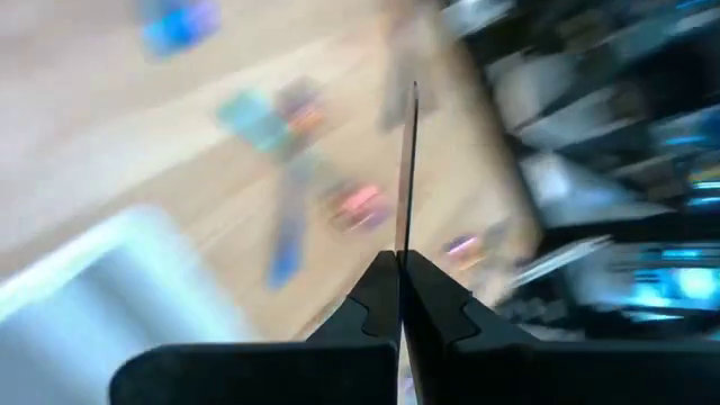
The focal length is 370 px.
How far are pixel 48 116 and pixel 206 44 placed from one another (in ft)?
0.44

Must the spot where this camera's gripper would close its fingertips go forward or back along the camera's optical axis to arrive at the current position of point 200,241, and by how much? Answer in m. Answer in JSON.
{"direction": "forward", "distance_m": 0.189}

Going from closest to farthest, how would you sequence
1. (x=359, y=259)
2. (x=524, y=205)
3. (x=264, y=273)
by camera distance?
(x=264, y=273) → (x=359, y=259) → (x=524, y=205)

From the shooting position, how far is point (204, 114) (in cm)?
31.1

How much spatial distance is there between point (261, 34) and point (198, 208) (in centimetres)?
18.4

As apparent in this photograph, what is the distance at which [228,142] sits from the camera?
0.32 metres

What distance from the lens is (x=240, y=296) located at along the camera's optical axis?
315 millimetres

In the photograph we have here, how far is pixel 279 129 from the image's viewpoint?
359 millimetres

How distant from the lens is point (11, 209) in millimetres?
226

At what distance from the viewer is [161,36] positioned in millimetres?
294

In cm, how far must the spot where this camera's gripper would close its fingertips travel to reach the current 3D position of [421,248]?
38.0

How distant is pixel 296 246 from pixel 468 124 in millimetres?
371

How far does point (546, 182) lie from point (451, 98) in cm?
23.6

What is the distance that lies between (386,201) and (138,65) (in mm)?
282

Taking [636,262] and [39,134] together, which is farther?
[636,262]

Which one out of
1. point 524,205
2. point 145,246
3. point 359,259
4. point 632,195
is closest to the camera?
point 145,246

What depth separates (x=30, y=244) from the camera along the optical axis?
0.754 ft

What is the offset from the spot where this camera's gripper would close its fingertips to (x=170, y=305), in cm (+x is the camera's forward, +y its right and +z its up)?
(16.9, -15.8, -5.7)

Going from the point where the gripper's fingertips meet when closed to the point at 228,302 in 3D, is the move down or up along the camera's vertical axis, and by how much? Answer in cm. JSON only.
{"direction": "down", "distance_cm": 6.2}

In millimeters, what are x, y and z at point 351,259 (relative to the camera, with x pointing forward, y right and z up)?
(402, -13, -58)

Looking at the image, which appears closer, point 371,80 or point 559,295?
point 371,80

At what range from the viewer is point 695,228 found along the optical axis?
524mm

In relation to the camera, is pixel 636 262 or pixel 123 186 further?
pixel 636 262

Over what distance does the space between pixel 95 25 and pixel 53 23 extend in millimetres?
24

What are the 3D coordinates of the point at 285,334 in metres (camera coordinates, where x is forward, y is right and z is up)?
(0.340, -0.073, -0.120)

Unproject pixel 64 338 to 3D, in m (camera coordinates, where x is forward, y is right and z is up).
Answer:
(0.235, -0.195, -0.086)

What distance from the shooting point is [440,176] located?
524 millimetres
